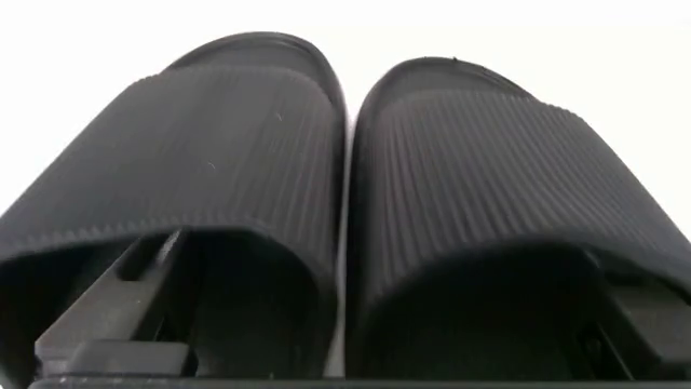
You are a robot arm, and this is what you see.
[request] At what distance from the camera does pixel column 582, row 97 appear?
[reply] 0.191 m
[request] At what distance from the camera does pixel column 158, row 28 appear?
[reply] 0.200 m
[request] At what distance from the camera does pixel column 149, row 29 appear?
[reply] 0.199 m
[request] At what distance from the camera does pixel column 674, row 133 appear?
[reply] 0.183 m
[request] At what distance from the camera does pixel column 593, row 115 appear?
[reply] 0.188 m
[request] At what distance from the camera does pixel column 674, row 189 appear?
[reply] 0.170 m
